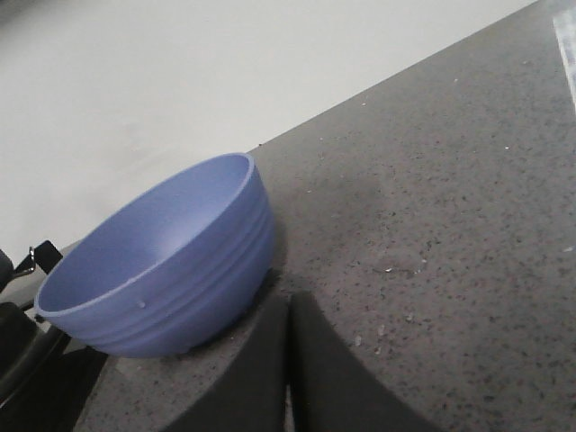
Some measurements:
Give a pixel on a periwinkle ribbed bowl, and its distance along the optical axis in cm. (x=157, y=265), 19.7 cm
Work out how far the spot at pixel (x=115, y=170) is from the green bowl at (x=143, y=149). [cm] I can't answer that: there isn't a green bowl in the photo.
Let me know the depth of the spot at pixel (x=201, y=374). [cm] approximately 24.0 cm
If I'm looking through this camera, how far away is the spot at pixel (x=179, y=330)? [cm] approximately 21.9 cm
